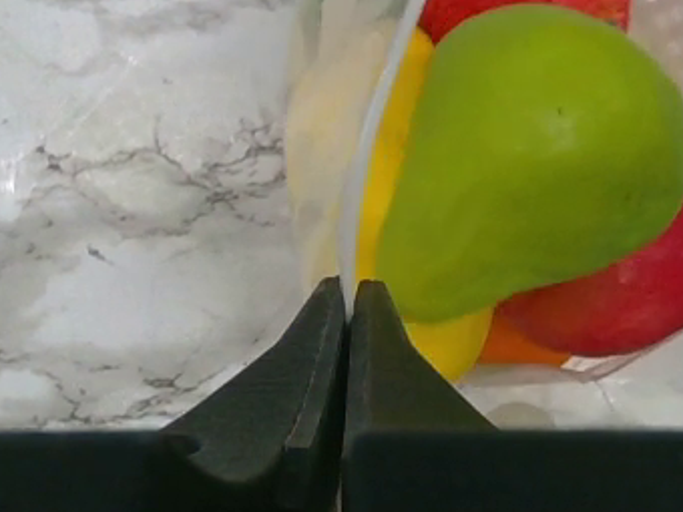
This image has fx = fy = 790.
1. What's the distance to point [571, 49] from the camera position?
About 6.9 inches
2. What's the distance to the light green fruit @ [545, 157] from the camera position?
About 6.7 inches
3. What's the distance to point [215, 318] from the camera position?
About 15.1 inches
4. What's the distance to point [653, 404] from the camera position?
About 16.1 inches
